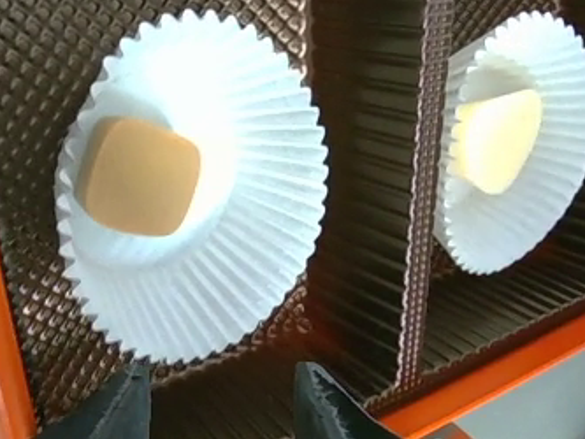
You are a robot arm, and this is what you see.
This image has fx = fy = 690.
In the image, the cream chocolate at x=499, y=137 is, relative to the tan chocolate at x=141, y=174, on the right.
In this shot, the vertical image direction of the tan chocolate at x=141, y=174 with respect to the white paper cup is up.
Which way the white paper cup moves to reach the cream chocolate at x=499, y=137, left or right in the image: right.
